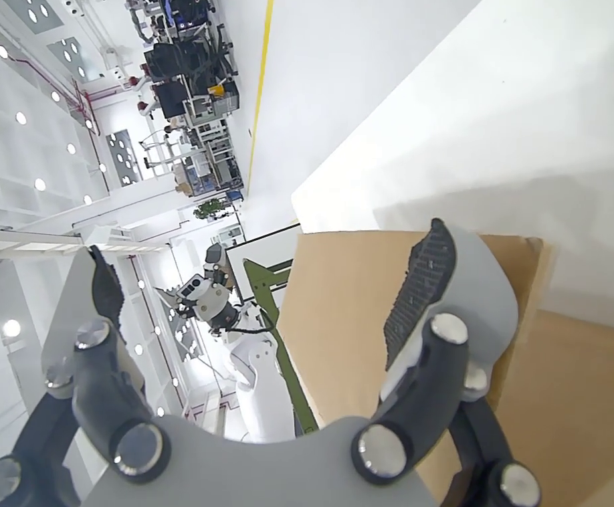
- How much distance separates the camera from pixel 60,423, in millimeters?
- 68 millimetres
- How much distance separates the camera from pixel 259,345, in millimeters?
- 593 millimetres
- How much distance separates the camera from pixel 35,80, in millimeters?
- 5286 millimetres
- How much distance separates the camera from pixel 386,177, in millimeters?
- 345 millimetres
